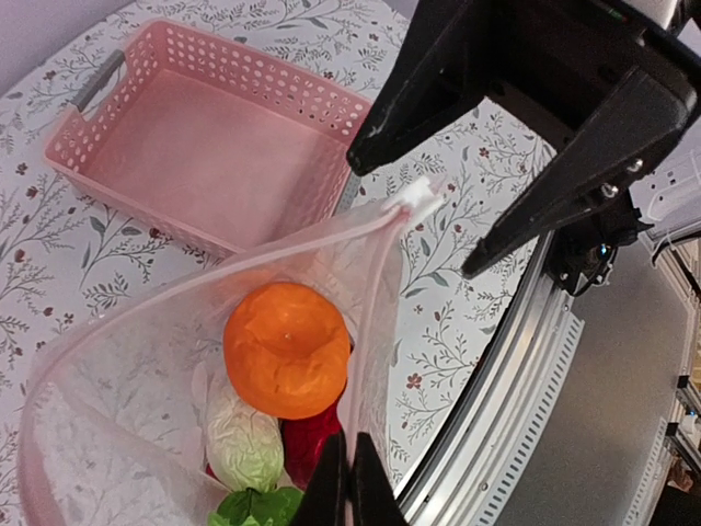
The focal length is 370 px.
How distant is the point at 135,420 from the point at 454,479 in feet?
1.139

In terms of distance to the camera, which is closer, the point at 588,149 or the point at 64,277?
the point at 588,149

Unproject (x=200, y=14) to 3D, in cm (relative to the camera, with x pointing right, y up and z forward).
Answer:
(-21.5, 35.8, 44.1)

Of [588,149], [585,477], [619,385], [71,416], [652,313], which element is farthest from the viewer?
[652,313]

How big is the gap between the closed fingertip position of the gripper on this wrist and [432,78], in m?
0.115

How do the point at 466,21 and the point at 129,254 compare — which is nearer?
the point at 466,21

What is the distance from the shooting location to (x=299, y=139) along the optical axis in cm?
42.3

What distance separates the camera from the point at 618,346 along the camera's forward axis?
0.504 meters

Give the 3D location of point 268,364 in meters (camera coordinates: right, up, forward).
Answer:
(-0.040, -0.054, 0.184)

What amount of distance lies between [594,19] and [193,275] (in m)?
0.359

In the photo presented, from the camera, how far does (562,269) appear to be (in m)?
0.486

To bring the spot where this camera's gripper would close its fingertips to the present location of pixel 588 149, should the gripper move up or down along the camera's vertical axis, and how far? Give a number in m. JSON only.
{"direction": "up", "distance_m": 0.080}

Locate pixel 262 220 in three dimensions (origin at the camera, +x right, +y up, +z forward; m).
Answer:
(-0.089, 0.039, 0.385)

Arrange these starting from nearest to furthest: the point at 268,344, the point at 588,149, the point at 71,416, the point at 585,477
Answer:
the point at 588,149, the point at 268,344, the point at 71,416, the point at 585,477

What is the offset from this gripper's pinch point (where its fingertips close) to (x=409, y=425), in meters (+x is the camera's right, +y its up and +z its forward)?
(0.067, -0.129, 0.280)

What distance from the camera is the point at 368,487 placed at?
0.067 m

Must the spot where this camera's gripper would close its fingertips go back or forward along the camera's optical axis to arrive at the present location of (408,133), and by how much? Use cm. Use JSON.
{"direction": "forward", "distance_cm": 3.4}

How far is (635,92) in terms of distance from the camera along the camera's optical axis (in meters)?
0.073

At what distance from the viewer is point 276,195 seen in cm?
39.6

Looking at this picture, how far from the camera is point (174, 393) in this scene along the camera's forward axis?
30.2 cm

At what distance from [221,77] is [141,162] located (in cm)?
13.9

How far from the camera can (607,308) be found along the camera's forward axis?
0.514 metres

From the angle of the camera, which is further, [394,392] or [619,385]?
[619,385]

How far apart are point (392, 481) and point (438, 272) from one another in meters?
0.245

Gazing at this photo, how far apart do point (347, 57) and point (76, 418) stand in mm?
560

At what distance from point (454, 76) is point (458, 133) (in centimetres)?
41.8

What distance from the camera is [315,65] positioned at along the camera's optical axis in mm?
468
